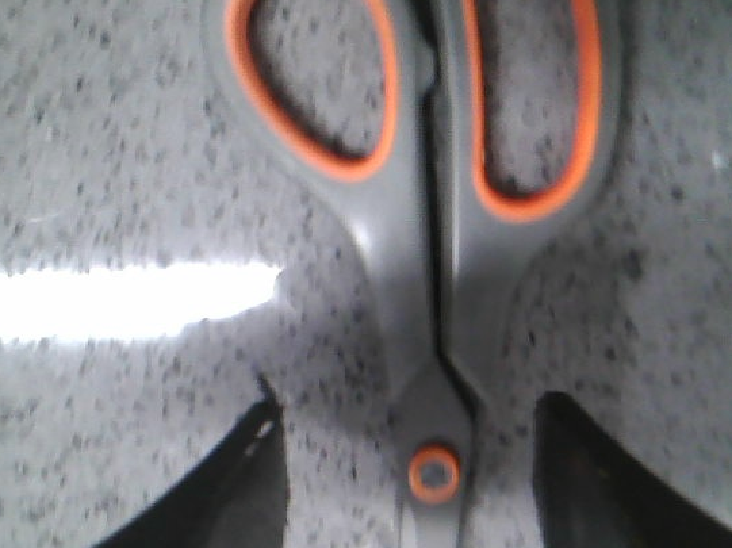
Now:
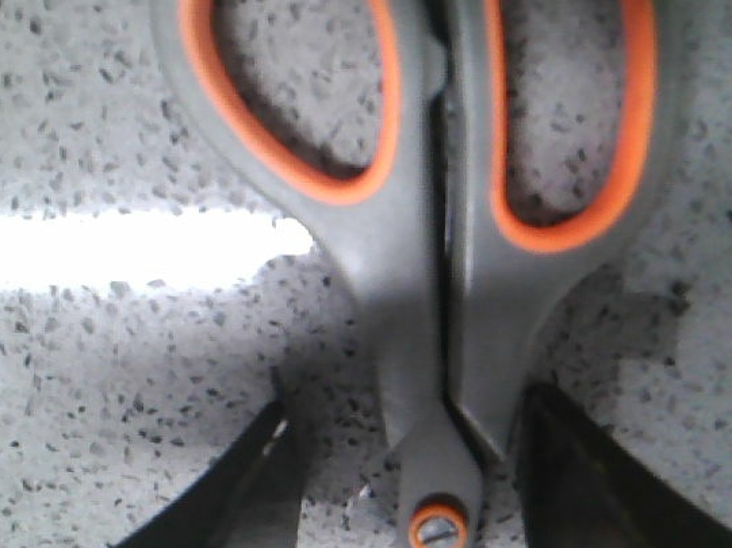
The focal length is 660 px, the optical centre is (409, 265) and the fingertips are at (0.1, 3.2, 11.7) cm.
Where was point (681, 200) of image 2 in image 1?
[631, 181]
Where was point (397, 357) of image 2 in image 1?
[397, 315]
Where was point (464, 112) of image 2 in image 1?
[450, 104]
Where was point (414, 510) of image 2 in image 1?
[412, 454]
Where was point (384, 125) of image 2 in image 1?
[385, 115]
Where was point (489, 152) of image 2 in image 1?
[470, 134]
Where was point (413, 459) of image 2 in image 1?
[411, 408]
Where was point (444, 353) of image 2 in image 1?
[437, 313]
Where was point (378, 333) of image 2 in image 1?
[381, 293]
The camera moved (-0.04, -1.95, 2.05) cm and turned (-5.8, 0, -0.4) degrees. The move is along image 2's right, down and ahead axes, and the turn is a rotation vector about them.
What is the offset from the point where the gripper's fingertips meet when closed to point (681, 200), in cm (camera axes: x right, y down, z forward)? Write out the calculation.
In image 1: (631, 181)
Lens distortion: small
With the camera's turn undone = (631, 181) rotated by (5.8, 0, 0.4) degrees = (636, 114)
Parallax in y = 114 - 200 = -86 px
Pixels from centre = 114 - 265 = -151 px
Depth = (focal length × move down - pixels from centre × move ahead) / parallax = (660 × (-1.95) - (-151) × 2.05) / (-86) = (-1287 - (-309.55)) / (-86) = -977.45 / (-86) = 11.4 cm
Right of the camera = (x - centre x) × depth / focal length = (681 - 409) × 11.4 / 660 = 4.7 cm
Down from the camera = (y - centre y) × depth / focal length = (200 - 265) × 11.4 / 660 = -1.1 cm
From the fingertips = (right, down, depth) - fingertips = (4.7, -1.1, 11.4) - (0.1, 3.2, 11.7) = (4.6, -4.3, -0.3) cm
Between the fingers? no
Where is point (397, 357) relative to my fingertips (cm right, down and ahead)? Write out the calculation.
In image 1: (397, 315)
Lens distortion: small
With the camera's turn undone = (397, 315) rotated by (5.8, 0, 0.4) degrees = (397, 248)
Parallax in y = 248 - 357 = -109 px
Pixels from centre = 248 - 265 = -17 px
Depth = (focal length × move down - pixels from centre × move ahead) / parallax = (660 × (-1.95) - (-17) × 2.05) / (-109) = (-1287 - (-34.85)) / (-109) = -1252.15 / (-109) = 11.5 cm
Right of the camera = (x - centre x) × depth / focal length = (397 - 409) × 11.5 / 660 = -0.2 cm
Down from the camera = (y - centre y) × depth / focal length = (357 - 265) × 11.5 / 660 = 1.6 cm
From the fingertips = (right, down, depth) - fingertips = (-0.2, 1.6, 11.5) - (0.1, 3.2, 11.7) = (-0.3, -1.6, -0.2) cm
Between the fingers? maybe
